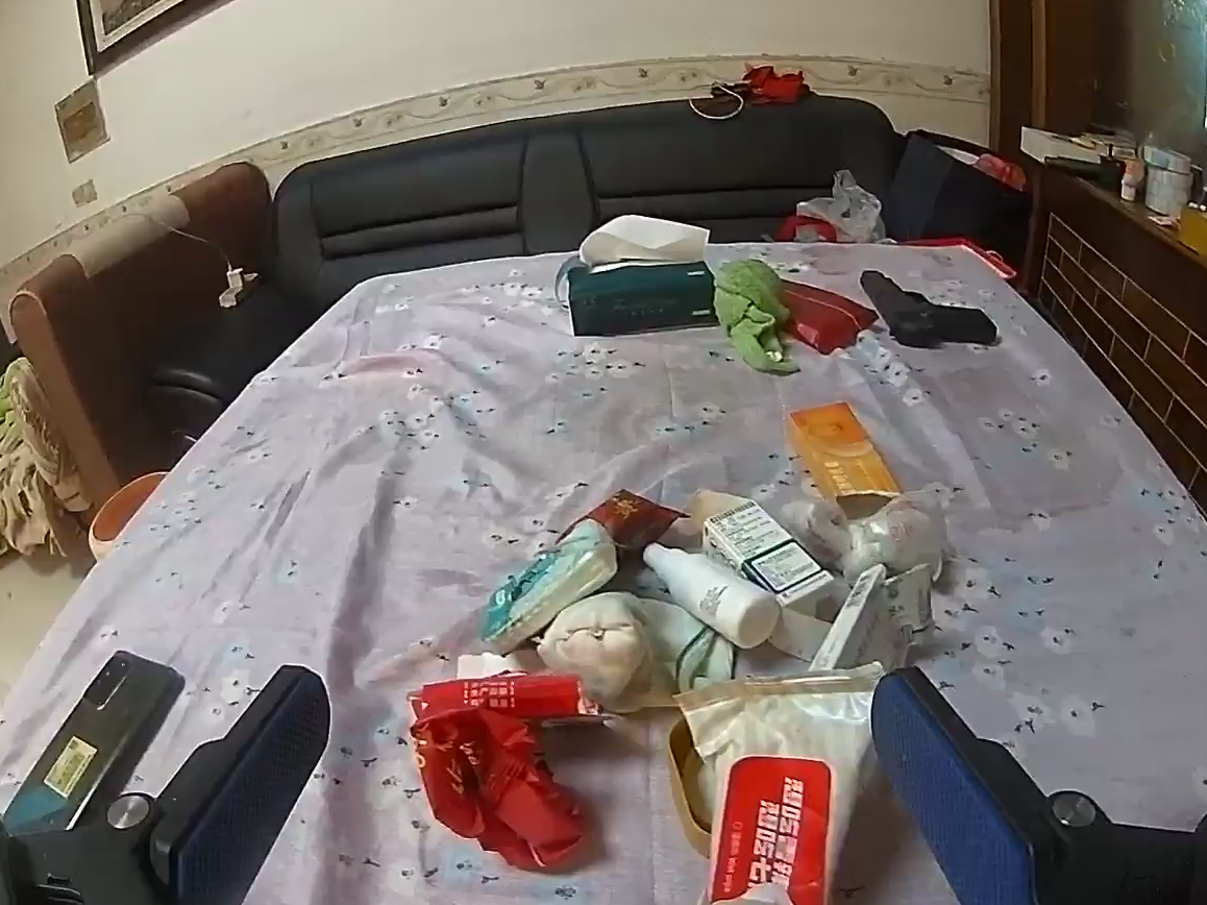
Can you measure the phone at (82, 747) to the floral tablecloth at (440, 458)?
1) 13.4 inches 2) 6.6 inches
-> 1) 13.4 inches
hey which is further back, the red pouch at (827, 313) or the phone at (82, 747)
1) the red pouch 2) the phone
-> 1) the red pouch
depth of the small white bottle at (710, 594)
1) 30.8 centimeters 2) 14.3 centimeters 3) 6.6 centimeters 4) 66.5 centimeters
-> 1) 30.8 centimeters
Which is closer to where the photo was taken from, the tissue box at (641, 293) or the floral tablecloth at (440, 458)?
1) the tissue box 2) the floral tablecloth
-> 2) the floral tablecloth
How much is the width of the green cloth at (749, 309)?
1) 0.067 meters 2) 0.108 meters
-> 1) 0.067 meters
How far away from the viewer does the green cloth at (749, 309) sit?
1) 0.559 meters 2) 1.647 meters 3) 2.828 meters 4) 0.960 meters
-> 1) 0.559 meters
